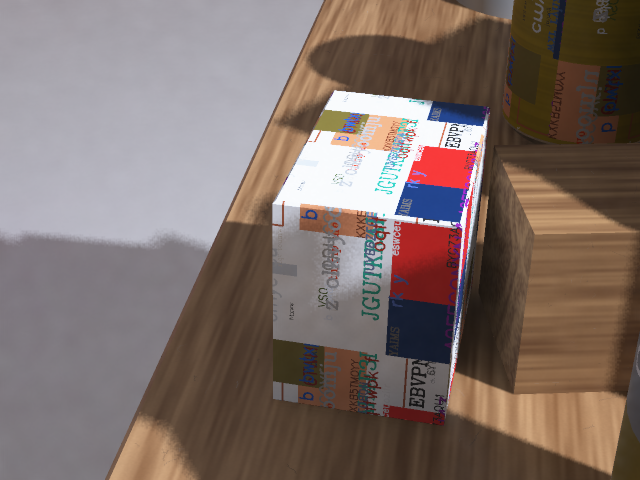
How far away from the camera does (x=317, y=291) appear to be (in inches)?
12.39

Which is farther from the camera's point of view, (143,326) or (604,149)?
(143,326)

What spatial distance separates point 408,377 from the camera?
1.058 ft

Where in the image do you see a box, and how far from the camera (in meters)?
(377, 255), 0.305 meters

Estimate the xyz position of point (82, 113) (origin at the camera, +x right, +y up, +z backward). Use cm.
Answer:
(-50.9, 27.1, -245.4)

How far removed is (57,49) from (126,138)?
0.54 meters

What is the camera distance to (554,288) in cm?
32.4

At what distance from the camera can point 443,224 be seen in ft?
0.97

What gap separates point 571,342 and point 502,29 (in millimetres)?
311

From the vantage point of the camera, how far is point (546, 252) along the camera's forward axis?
0.32 meters

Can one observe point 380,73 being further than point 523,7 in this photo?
Yes

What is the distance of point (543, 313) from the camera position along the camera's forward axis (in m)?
0.33

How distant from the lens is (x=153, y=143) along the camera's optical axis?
2335 mm

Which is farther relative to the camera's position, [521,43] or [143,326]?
[143,326]

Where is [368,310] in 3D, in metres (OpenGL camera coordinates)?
(0.013, -0.019, -0.314)

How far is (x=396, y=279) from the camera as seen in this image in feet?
1.01

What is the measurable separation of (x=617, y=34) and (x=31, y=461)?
122.9 cm

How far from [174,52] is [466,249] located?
8.238 ft
